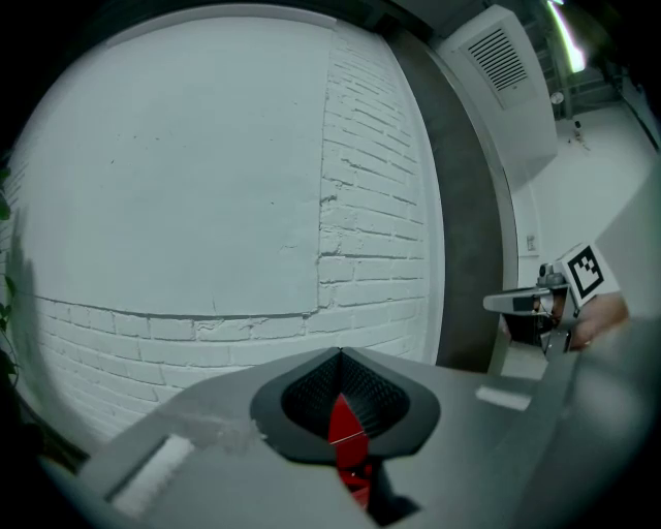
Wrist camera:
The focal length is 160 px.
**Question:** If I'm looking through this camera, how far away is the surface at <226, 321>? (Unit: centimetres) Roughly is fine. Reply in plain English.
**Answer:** Along the camera's viewing axis, the surface at <226, 321> is 27 centimetres out.

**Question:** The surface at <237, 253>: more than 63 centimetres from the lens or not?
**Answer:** Nope.

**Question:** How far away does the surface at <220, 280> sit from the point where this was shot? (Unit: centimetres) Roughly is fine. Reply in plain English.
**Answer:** The surface at <220, 280> appears at a camera distance of 27 centimetres.

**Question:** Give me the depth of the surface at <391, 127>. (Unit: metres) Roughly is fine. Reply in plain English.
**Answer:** Relative to the camera, the surface at <391, 127> sits at a depth of 0.45 metres.

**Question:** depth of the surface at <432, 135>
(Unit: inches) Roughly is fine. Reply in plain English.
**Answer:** In camera coordinates, the surface at <432, 135> has a depth of 19 inches.

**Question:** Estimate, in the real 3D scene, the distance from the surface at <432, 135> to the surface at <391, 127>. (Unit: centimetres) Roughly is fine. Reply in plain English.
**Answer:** The straight-line distance between the surface at <432, 135> and the surface at <391, 127> is 20 centimetres.

